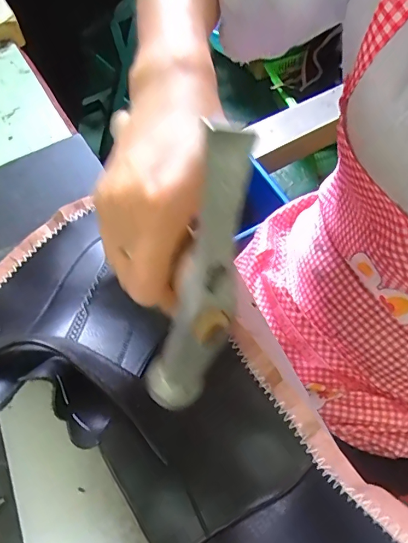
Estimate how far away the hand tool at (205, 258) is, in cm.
19.1
